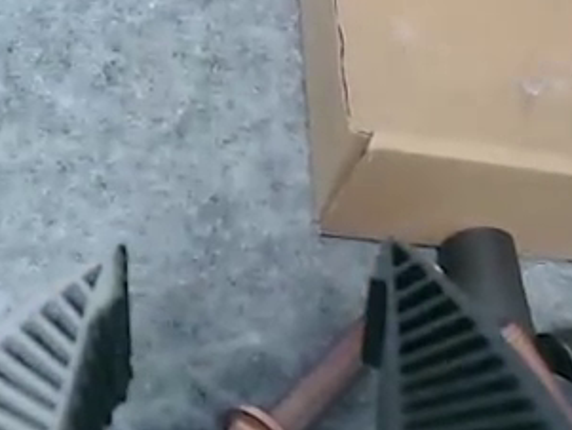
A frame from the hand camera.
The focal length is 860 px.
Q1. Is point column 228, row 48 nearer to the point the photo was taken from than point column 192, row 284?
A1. no

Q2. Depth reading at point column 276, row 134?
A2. 9.0 inches

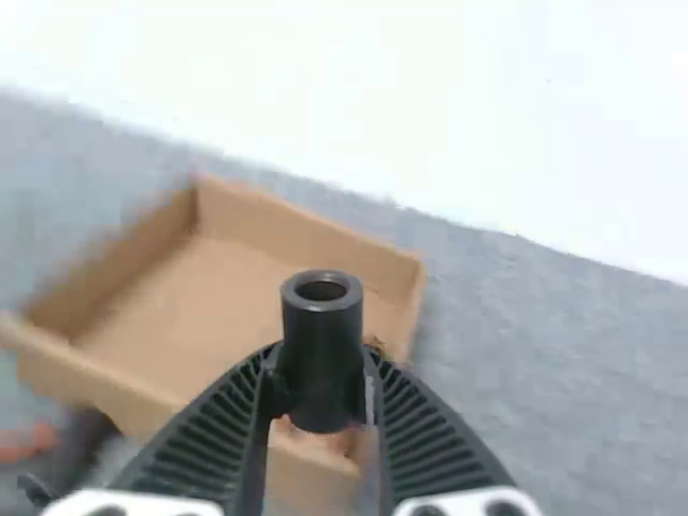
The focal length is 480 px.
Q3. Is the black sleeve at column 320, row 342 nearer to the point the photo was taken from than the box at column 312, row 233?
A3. yes

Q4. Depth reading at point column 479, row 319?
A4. 12.7 inches

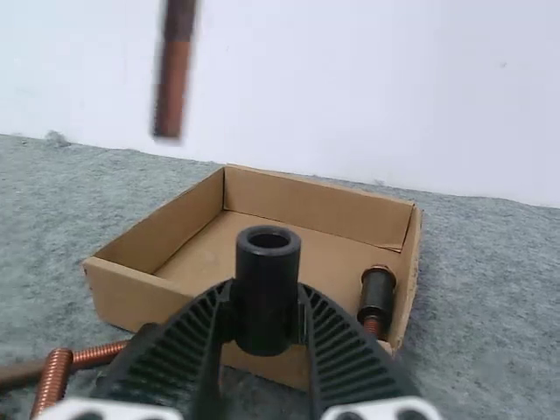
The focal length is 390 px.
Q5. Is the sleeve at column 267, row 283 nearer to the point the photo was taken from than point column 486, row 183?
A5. yes

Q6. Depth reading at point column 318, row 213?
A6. 11.9 inches

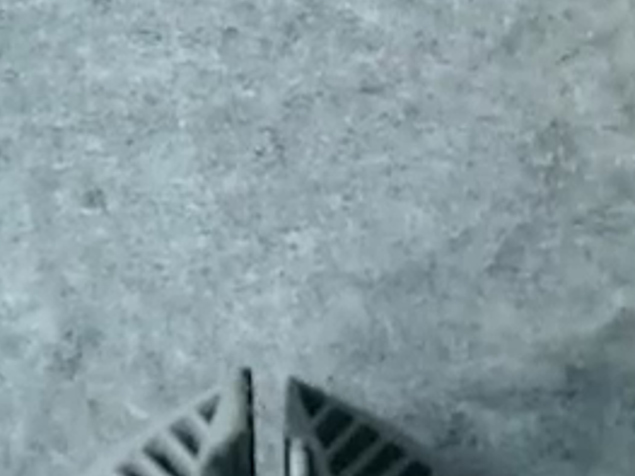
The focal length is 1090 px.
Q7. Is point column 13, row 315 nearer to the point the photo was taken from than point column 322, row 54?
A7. yes

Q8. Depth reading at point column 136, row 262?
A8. 8.2 inches

